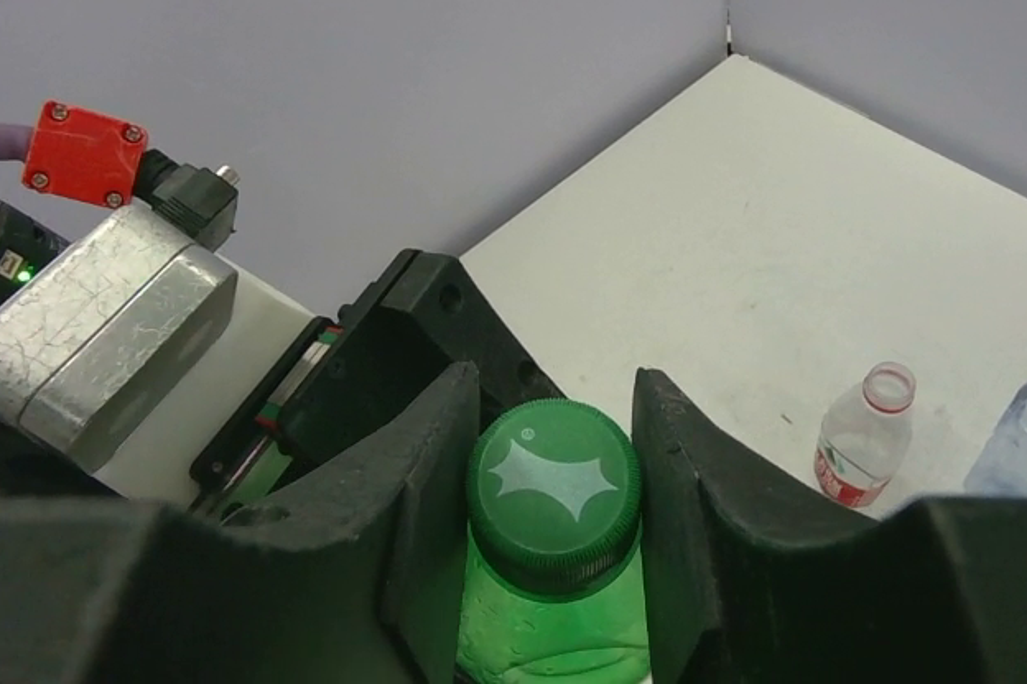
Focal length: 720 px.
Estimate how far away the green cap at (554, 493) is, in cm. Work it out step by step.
Real size ≈ 3.3 cm
Edge pixels: (554, 400), (554, 596)
Size in pixels = 596 - 400 = 196 px
Distance from the camera = focal length * real size / size in pixels = 720 * 3.3 / 196 = 12.1 cm
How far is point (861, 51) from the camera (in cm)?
77.7
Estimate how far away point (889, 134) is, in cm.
80.6
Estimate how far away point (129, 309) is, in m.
0.128
